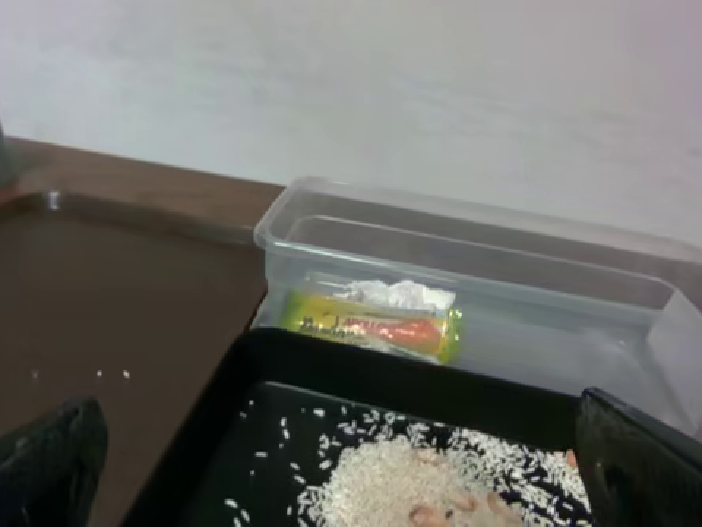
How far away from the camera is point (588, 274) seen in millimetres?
398

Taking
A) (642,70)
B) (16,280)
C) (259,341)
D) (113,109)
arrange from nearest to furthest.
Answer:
(259,341) → (16,280) → (642,70) → (113,109)

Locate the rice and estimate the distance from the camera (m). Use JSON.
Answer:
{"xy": [407, 476], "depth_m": 0.274}

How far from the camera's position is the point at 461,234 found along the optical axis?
1.323ft

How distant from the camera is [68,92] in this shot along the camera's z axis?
0.62 meters

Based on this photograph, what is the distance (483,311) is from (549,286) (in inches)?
4.65

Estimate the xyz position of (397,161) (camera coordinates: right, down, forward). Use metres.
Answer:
(0.056, -0.126, 0.589)

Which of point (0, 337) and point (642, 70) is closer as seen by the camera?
point (0, 337)

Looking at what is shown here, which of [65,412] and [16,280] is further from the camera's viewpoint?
[16,280]

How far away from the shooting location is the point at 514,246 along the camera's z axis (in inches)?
16.00

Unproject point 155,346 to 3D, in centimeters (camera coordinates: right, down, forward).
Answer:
(-14.3, 6.0, 34.0)

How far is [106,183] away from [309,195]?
332 mm

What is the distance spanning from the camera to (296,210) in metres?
0.36

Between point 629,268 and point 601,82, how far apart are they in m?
0.23

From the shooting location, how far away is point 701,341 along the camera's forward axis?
0.30 m

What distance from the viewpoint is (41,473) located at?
3.00 inches

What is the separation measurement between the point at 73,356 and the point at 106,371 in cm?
2.9

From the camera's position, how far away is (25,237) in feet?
1.44
